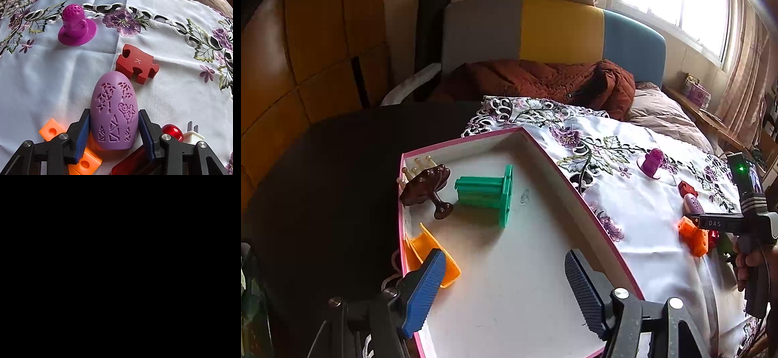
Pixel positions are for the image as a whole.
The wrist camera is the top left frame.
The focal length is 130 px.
The white plug @ (193,136) to the white tablecloth @ (53,80), how far?
Answer:
Roughly 159 mm.
Along the viewing direction, how far away is the white tablecloth @ (53,80)?
Answer:
The depth is 134 mm.
I'm about to grab the lilac egg @ (114,110). How wide is it?
Answer:
I'd put it at 41 mm.
